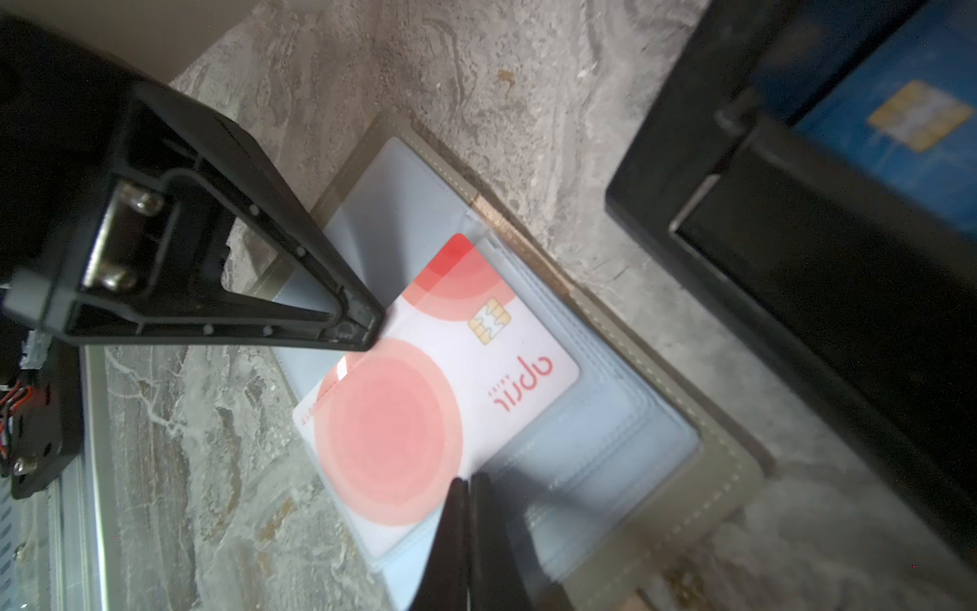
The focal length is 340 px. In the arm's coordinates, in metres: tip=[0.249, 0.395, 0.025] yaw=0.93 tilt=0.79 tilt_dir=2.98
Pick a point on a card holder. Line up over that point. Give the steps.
Card holder: at (724, 476)
Going straight down, the gripper lands at: (478, 483)
Gap right in the picture ~ 0.063 m
Gap up in the picture ~ 0.009 m
Picture right, in the arm's axes = (cos(yaw), sin(yaw)) = (cos(0.93), sin(0.93)) = (0.598, 0.802)
Picture up, in the arm's axes = (-sin(yaw), cos(yaw)) = (-0.802, 0.598)
Move = gap right * picture right + gap up * picture up = 0.063 * (0.598, 0.802) + 0.009 * (-0.802, 0.598) = (0.030, 0.056) m
New position = tip + move = (0.249, 0.395) + (0.030, 0.056) = (0.279, 0.451) m
Distance to move = sqrt(0.030**2 + 0.056**2) = 0.064 m
Lined up before the move (within 0.02 m)? 0.064 >= 0.02, so no
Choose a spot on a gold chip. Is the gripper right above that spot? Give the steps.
Gold chip: at (489, 320)
Going straight down, the gripper lands at: (478, 483)
Gap right in the picture ~ 0.009 m
Gap up in the picture ~ 0.045 m
Picture right, in the arm's axes = (cos(yaw), sin(yaw)) = (cos(0.93), sin(0.93)) = (0.598, 0.802)
Picture up, in the arm's axes = (-sin(yaw), cos(yaw)) = (-0.802, 0.598)
Move = gap right * picture right + gap up * picture up = 0.009 * (0.598, 0.802) + 0.045 * (-0.802, 0.598) = (-0.031, 0.034) m
New position = tip + move = (0.249, 0.395) + (-0.031, 0.034) = (0.218, 0.429) m
Distance to move = sqrt((-0.031)**2 + 0.034**2) = 0.046 m
Lined up (within 0.02 m)? 0.046 >= 0.02, so no
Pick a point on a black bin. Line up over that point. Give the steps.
Black bin: at (793, 253)
Going straight down, the gripper lands at: (478, 483)
Gap right in the picture ~ 0.070 m
Gap up in the picture ~ 0.047 m
Picture right, in the arm's axes = (cos(yaw), sin(yaw)) = (cos(0.93), sin(0.93)) = (0.598, 0.802)
Picture up, in the arm's axes = (-sin(yaw), cos(yaw)) = (-0.802, 0.598)
Move = gap right * picture right + gap up * picture up = 0.070 * (0.598, 0.802) + 0.047 * (-0.802, 0.598) = (0.004, 0.084) m
New position = tip + move = (0.249, 0.395) + (0.004, 0.084) = (0.253, 0.479) m
Distance to move = sqrt(0.004**2 + 0.084**2) = 0.084 m
Lined up before the move (within 0.02 m)? 0.084 >= 0.02, so no
